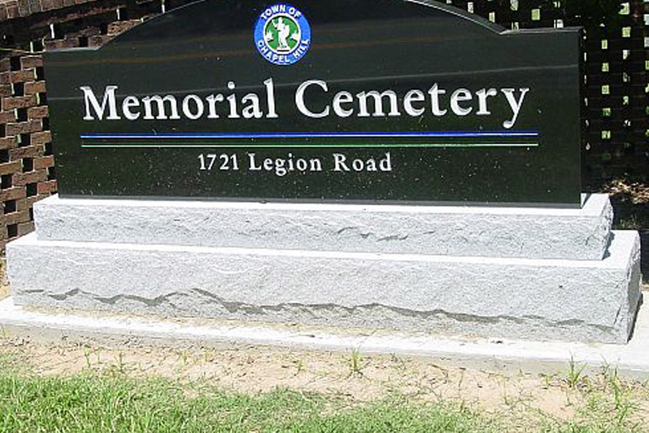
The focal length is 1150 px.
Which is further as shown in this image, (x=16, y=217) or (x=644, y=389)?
(x=16, y=217)

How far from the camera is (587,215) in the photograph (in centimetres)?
521

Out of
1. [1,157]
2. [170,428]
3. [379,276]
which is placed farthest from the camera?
[1,157]

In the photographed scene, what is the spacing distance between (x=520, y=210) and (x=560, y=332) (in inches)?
23.2

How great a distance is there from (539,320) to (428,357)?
1.77 ft

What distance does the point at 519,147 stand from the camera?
5.34 meters

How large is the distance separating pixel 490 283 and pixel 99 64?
2396 mm

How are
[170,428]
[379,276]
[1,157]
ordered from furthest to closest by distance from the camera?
[1,157], [379,276], [170,428]

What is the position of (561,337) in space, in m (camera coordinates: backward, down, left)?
(-5.31, 0.55, -1.09)

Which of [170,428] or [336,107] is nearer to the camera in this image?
[170,428]

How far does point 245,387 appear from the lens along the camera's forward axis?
17.3 ft

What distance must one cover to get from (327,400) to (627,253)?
155 centimetres

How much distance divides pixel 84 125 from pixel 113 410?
193 centimetres

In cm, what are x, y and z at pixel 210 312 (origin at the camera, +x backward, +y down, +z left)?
(-598, 50, 59)

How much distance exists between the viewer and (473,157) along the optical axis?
17.8ft

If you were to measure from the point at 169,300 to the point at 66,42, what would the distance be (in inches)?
112

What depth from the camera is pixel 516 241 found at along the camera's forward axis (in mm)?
5355

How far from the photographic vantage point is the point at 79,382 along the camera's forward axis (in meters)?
5.34

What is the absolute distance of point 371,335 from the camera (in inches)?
221

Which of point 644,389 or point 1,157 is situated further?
point 1,157

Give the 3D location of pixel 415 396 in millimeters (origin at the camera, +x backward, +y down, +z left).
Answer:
(-5038, 785, -395)

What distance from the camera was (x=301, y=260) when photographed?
571 centimetres

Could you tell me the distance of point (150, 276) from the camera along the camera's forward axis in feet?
19.8
